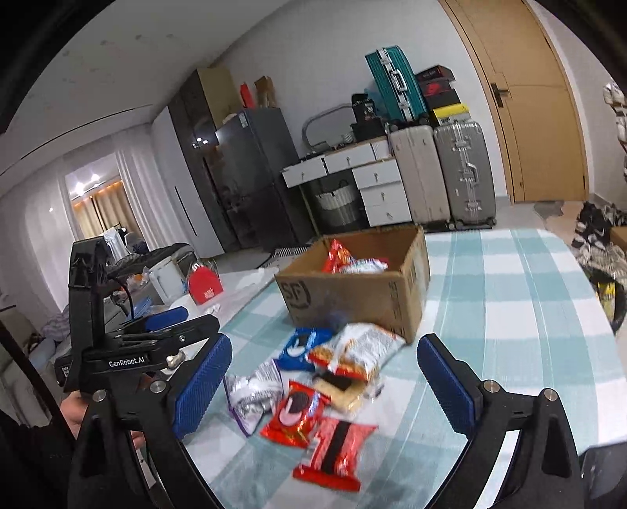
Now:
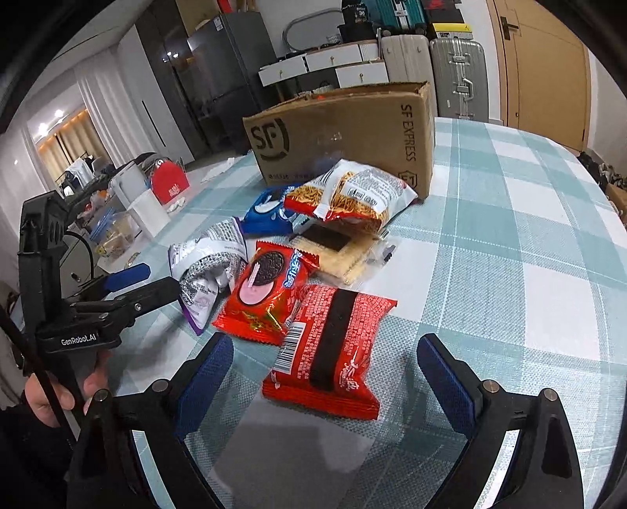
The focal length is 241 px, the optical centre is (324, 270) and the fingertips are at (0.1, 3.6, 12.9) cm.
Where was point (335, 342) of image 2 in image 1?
[336, 450]
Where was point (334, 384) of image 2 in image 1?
[334, 472]
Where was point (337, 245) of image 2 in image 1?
[343, 385]
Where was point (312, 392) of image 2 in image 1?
[322, 475]
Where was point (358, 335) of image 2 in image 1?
[349, 447]
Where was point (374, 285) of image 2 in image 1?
[365, 415]
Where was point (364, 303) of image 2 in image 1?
[354, 430]
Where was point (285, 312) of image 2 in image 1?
[308, 429]
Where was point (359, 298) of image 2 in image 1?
[352, 427]
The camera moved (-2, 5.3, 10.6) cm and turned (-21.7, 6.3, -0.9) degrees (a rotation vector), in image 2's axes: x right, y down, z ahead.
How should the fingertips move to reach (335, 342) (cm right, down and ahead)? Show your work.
Same point in image 1: (336, 450)
Lens distortion: noticeable, but triangulation still works here
Without the rotation = (336, 450) rotated by (21.7, -6.3, 0.9) degrees = (308, 335)
Disparity in x = 308 - 335 = -27 px
Pixels from centre = 308 - 324 = -16 px
Depth = (focal length * move right - pixels from centre * move ahead) / disparity = (241 * (-2) - (-16) * 10.6) / (-27) = (-482 - (-169.6)) / (-27) = -312.4 / (-27) = 11.6 cm
Right of the camera = (x - centre x) * depth / focal length = (335 - 324) * 11.6 / 241 = 0.5 cm
Down from the camera = (y - centre y) * depth / focal length = (342 - 270) * 11.6 / 241 = 3.5 cm
Offset = (right, down, depth) - fingertips = (0.5, 3.5, 11.6) - (0.1, 3.6, 12.9) = (0.4, -0.1, -1.3) cm
Would the fingertips close on that exact spot? yes
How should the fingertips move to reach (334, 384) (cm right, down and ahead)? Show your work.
Same point in image 1: (334, 472)
Lens distortion: too large to triangulate
Depth ≈ 11.5 cm
Right of the camera ≈ 0.5 cm
Down from the camera ≈ 5.9 cm
Offset = (right, down, depth) - fingertips = (0.5, 5.9, 11.5) - (0.1, 3.6, 12.9) = (0.4, 2.3, -1.4) cm
Would the fingertips close on that exact spot? no
